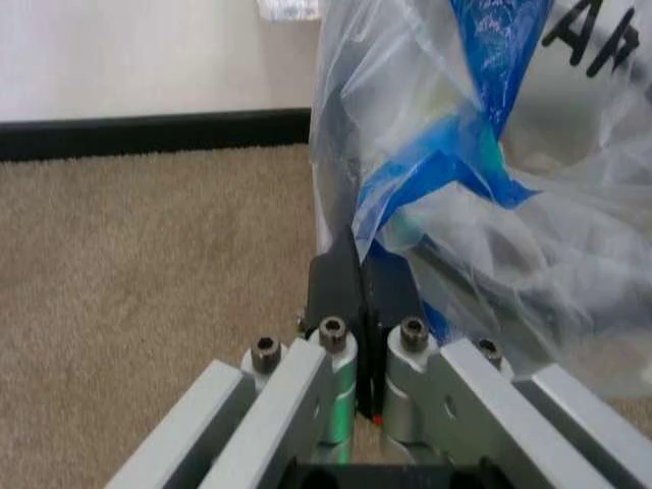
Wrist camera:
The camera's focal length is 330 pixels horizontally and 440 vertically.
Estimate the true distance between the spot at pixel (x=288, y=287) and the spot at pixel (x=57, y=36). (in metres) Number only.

0.361

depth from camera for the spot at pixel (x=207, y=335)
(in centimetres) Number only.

40.1

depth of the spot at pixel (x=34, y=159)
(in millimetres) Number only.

484

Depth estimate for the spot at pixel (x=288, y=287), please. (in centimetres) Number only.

43.8

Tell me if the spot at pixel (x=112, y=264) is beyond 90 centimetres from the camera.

no

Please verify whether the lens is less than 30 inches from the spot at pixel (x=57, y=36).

yes

